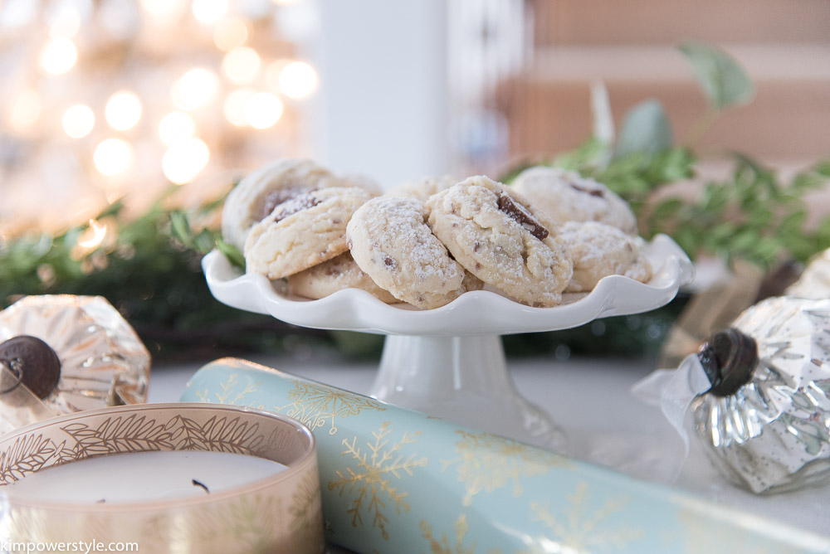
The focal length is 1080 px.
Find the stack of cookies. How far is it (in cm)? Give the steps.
Pixel: (432, 235)
Edges: (222, 225), (641, 242)
Size in the image = sqrt((641 - 222)^2 + (242 - 225)^2) = 419 px
Physical size: about 18.5 cm
Distance = focal length * physical size / size in the image = 1080 * 18.5 / 419 = 47.7 cm
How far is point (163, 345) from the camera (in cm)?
71.0
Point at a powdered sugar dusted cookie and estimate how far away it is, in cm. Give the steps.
Pixel: (501, 240)
Edges: (438, 192), (563, 289)
Size in the image = sqrt((563 - 438)^2 + (289 - 192)^2) = 158 px
Physical size: about 6.8 cm
Distance = focal length * physical size / size in the image = 1080 * 6.8 / 158 = 46.5 cm
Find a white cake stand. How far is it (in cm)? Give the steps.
Pixel: (457, 337)
Edges: (212, 291), (690, 281)
Size in the image = sqrt((690 - 212)^2 + (291 - 281)^2) = 478 px
Physical size: about 23.0 cm
Distance = focal length * physical size / size in the image = 1080 * 23.0 / 478 = 52.0 cm
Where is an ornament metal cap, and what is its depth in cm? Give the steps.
Pixel: (729, 361)
Edges: (718, 396), (737, 329)
Size in the image = sqrt((737 - 718)^2 + (396 - 329)^2) = 70 px
Physical size: about 3.2 cm
Distance = focal length * physical size / size in the image = 1080 * 3.2 / 70 = 49.4 cm
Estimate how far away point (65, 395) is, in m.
0.497
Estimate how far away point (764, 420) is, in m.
0.485
